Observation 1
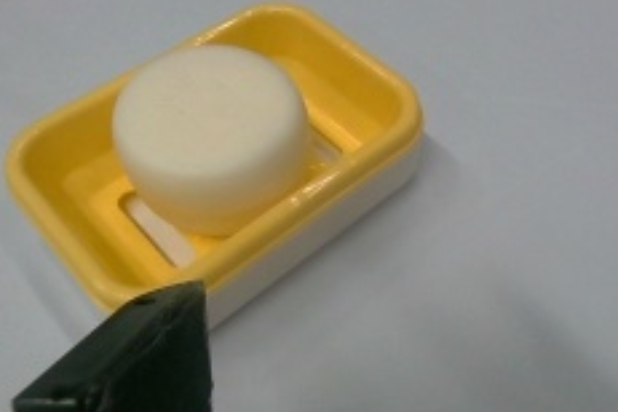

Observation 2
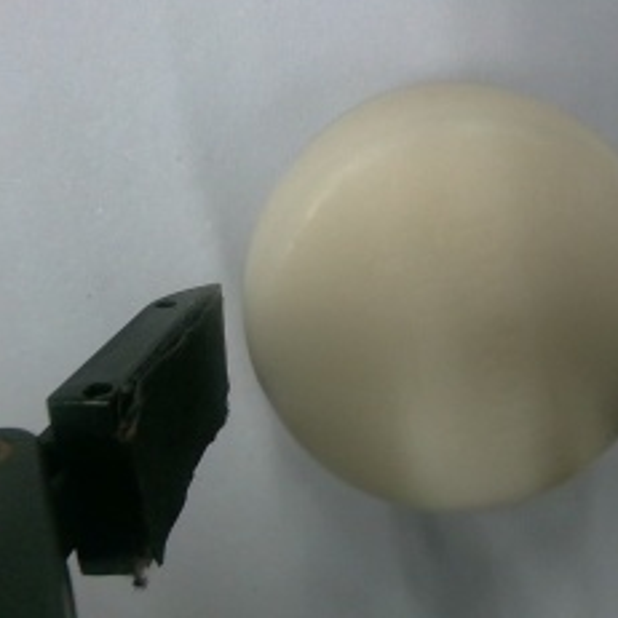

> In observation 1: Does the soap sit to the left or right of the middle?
Left
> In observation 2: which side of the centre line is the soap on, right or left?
Right
